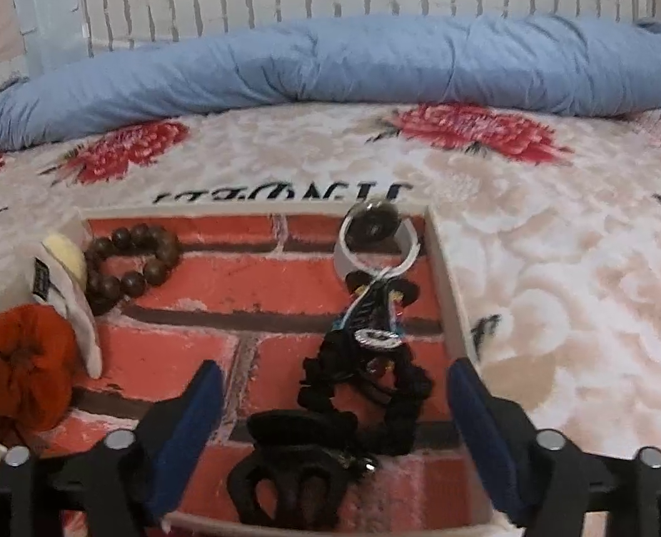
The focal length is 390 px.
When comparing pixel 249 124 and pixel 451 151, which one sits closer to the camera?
pixel 451 151

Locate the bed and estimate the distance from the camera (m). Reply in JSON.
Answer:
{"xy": [614, 300], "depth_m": 0.224}

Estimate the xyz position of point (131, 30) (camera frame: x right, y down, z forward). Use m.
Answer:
(-0.629, -0.742, 0.923)

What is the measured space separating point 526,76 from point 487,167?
34.8 cm

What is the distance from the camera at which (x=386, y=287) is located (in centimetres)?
22.6

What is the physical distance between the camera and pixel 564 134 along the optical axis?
511 mm

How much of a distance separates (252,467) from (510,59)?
71.6 centimetres

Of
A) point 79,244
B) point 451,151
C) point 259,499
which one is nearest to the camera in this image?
point 259,499

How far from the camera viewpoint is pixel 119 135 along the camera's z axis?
0.622 metres

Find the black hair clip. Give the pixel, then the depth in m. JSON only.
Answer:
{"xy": [295, 481], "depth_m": 0.140}

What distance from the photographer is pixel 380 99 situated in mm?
628

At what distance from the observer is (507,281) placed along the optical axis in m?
0.259

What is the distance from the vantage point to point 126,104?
25.40 inches

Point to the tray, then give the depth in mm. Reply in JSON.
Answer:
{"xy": [443, 282], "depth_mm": 236}

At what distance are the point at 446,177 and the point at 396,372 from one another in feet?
0.864

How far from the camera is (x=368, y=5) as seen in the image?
87.8 cm

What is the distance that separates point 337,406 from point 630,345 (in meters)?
0.194

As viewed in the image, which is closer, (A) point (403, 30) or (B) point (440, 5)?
(A) point (403, 30)

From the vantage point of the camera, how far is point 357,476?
0.513 ft

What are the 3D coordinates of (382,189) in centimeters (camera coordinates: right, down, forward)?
(5.2, -7.8, 37.7)

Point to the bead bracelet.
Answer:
[132, 262]
